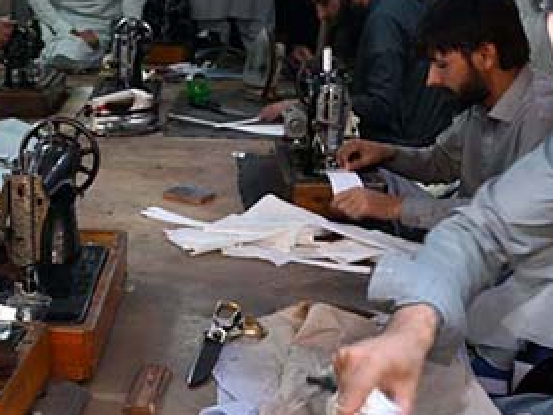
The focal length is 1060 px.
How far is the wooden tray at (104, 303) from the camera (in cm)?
198.1
